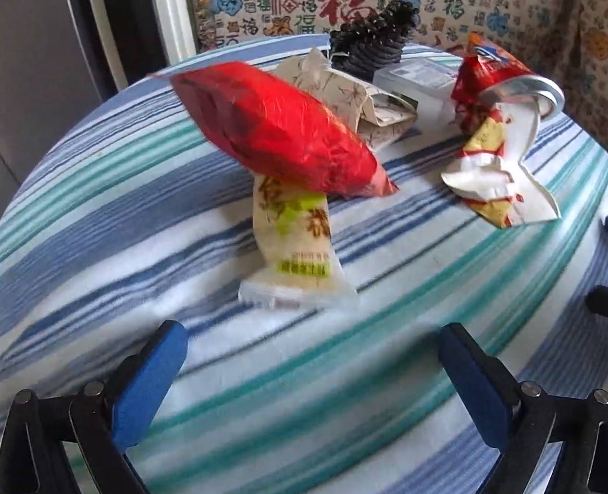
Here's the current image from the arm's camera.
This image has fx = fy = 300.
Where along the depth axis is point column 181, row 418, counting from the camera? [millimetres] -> It's 93 millimetres away.
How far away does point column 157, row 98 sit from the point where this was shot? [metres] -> 0.237 metres, roughly.
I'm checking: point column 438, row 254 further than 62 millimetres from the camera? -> yes
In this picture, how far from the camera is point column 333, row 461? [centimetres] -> It's about 8.5 centimetres away.
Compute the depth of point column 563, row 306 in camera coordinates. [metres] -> Somewhere near 0.112 metres.
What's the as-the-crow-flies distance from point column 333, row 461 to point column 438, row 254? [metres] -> That's roughly 0.103 metres.
